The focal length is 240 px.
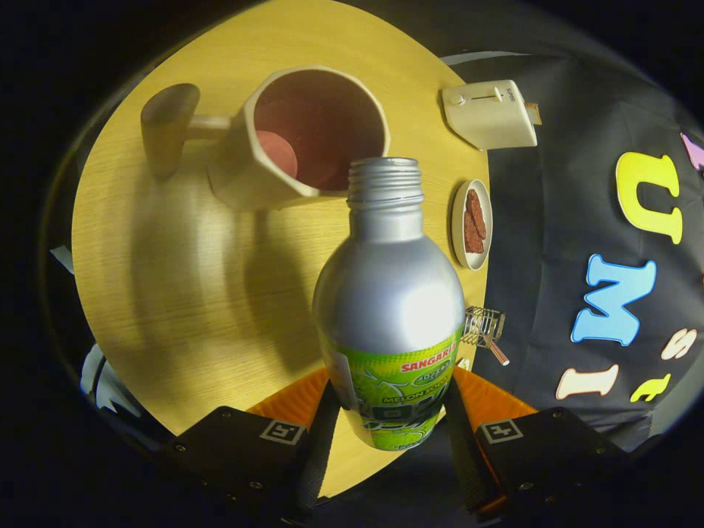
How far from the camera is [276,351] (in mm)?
209

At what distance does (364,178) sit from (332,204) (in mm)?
176

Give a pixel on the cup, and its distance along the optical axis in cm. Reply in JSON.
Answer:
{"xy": [305, 136], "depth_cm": 16.2}

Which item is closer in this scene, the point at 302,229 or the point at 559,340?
the point at 302,229

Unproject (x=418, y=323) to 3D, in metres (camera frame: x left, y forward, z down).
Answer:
(-0.021, 0.072, 0.022)

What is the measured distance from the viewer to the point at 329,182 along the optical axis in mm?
149

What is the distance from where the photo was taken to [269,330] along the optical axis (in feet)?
0.676

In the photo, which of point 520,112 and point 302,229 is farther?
point 520,112

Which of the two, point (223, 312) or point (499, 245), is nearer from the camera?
point (223, 312)

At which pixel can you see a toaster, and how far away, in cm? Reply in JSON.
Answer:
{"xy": [490, 114], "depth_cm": 29.8}

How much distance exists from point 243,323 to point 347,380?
0.137m

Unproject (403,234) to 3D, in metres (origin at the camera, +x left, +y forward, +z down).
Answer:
(-0.017, 0.079, -0.012)

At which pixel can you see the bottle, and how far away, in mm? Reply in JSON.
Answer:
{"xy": [389, 309], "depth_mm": 72}

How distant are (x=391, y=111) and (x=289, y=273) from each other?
0.294 metres

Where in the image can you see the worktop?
[162, 293]

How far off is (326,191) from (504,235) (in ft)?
2.374

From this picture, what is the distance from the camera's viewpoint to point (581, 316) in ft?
1.539

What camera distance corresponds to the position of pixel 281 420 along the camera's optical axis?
77 mm

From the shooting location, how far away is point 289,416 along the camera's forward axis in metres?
0.081

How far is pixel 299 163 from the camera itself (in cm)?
18.8

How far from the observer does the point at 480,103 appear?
0.971 ft
